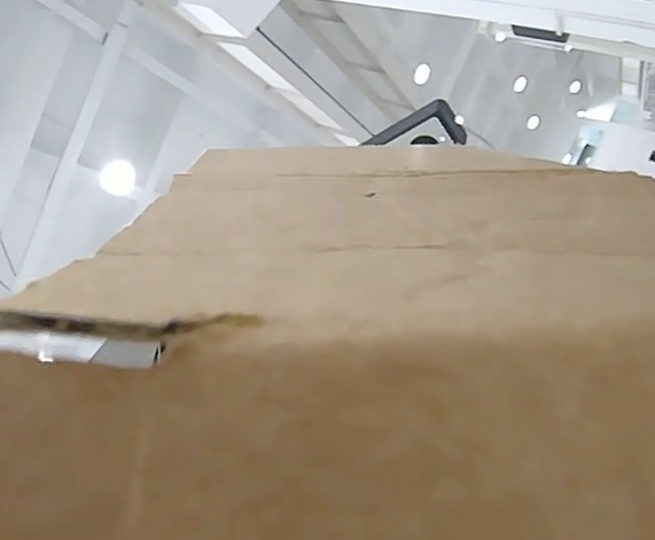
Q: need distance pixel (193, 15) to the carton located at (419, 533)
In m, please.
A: 4.020
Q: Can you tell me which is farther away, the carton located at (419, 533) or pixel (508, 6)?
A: pixel (508, 6)
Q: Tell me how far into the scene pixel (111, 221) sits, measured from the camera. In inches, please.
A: 150.4
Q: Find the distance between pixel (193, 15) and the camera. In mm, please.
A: 3566
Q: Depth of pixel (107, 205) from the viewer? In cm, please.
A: 377.5
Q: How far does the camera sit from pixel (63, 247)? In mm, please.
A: 3566
